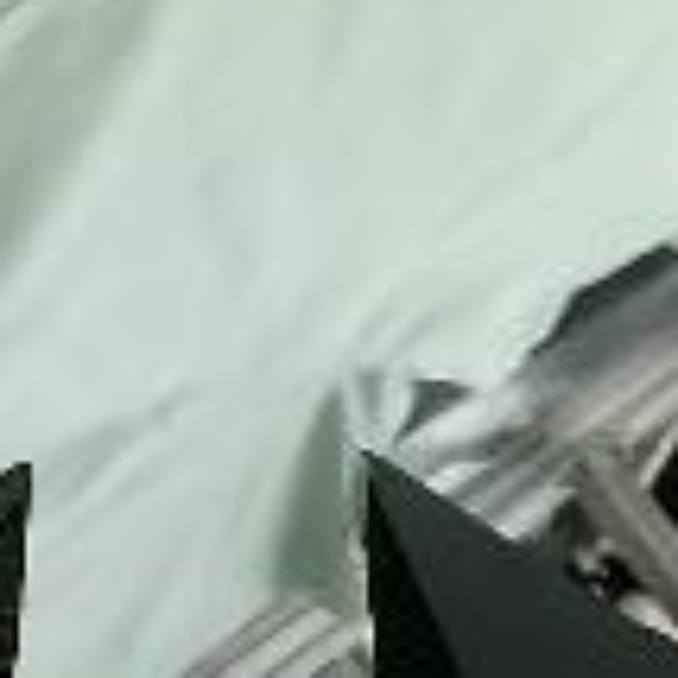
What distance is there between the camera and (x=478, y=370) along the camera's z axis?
53.0 cm

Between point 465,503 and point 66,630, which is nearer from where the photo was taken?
point 66,630

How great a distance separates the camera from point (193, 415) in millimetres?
375

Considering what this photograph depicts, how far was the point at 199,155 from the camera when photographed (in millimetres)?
300

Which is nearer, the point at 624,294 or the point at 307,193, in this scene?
the point at 307,193

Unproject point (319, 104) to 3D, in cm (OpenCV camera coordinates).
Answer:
(-0.4, -5.0, 32.5)

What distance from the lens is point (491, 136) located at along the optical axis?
0.410 meters

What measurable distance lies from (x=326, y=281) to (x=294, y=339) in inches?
0.72

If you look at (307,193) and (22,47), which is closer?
(22,47)

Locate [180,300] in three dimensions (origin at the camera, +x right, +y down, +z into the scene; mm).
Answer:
(-35, -8, 334)

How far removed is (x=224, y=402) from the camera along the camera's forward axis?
0.385 metres

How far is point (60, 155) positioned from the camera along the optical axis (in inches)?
10.32

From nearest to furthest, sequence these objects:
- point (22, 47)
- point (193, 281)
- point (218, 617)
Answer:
point (22, 47) → point (193, 281) → point (218, 617)

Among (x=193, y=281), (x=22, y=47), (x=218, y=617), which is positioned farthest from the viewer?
(x=218, y=617)

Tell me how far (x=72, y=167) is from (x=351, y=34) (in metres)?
0.077

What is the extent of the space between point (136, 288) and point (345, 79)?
64mm

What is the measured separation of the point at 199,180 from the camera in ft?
1.005

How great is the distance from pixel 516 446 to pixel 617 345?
0.211 ft

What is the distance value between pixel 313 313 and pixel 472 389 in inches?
6.12

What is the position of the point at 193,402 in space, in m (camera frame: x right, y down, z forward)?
(-0.035, 0.015, 0.371)

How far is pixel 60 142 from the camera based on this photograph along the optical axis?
25.9cm

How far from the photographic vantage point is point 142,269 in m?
0.313

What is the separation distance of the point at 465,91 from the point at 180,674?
0.737 feet
